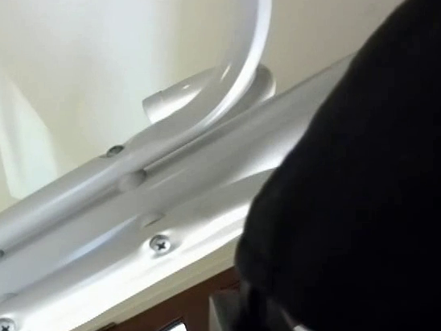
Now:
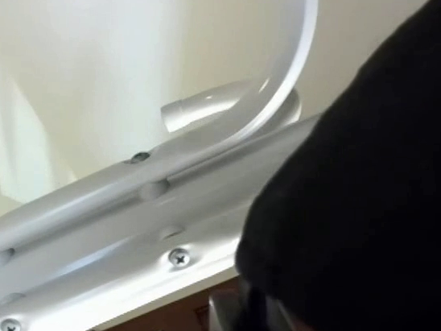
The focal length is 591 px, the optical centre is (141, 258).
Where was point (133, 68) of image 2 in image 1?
[129, 59]
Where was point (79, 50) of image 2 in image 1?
[73, 46]
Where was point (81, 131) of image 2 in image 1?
[83, 126]
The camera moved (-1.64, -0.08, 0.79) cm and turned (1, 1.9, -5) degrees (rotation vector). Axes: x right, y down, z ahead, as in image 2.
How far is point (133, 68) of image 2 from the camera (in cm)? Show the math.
Same point in image 1: (129, 59)
Lens distortion: small
With the camera's turn undone = (129, 59) rotated by (-1, -1.9, 5) degrees = (126, 69)
Disparity in x = 126 - 133 = -7 px, too small to triangulate
Estimated depth ~ 154.5 cm
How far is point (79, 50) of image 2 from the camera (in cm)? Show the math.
Same point in image 1: (73, 46)
Lens distortion: small
With the camera's turn undone = (73, 46) rotated by (-1, -1.9, 5) degrees = (72, 51)
Disparity in x = 72 - 79 = -7 px, too small to triangulate
Estimated depth ~ 150.1 cm
